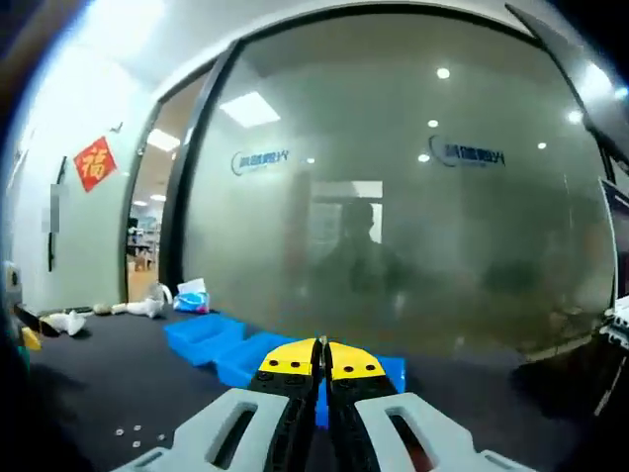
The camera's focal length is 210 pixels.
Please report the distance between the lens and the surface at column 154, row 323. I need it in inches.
17.0
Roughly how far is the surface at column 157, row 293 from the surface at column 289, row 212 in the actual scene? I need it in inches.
21.0
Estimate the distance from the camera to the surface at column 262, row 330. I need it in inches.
21.8
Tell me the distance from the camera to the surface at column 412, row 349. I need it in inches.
16.8
